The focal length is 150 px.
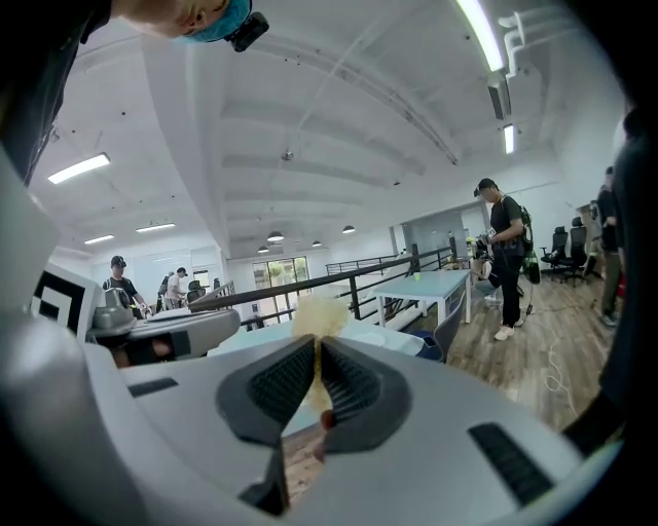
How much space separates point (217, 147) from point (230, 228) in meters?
3.781

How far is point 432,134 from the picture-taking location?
2.207 m

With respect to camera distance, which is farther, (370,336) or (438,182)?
(438,182)

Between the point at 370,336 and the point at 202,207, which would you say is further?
the point at 202,207

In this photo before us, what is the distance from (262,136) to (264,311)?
24.403ft

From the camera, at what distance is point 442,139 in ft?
7.644

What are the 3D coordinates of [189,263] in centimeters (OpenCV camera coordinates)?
(-418.9, 3.6, 416.0)

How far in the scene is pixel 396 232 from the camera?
18.661ft

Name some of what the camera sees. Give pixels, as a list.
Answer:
- pale yellow scrub sponge (318, 310)

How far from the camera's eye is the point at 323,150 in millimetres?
3112

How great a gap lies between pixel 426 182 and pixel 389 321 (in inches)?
189.99

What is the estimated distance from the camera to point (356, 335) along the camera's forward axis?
29.60 inches

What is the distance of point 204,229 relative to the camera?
14.433ft

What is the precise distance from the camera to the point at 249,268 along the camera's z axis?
19.545 feet

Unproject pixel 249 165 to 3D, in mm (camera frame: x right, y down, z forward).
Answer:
(-1574, -2165, 2982)

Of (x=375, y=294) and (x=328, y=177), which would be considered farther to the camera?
(x=328, y=177)

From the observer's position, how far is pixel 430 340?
98.5 cm

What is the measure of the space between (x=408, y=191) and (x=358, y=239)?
275.3cm
